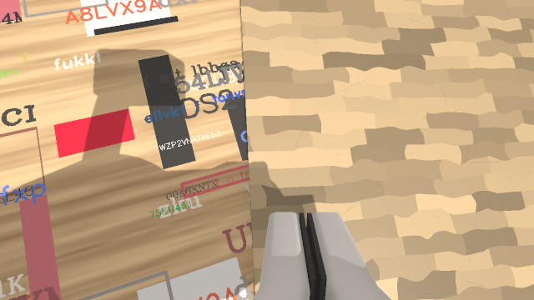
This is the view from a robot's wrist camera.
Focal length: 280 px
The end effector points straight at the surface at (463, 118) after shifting 10.6 centimeters to the right and 1.4 centimeters up.
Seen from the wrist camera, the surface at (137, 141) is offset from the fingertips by 7.9 centimeters to the left.
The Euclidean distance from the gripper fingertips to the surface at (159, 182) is 8.5 centimeters.
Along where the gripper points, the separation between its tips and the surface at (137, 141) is 6.3 centimeters.
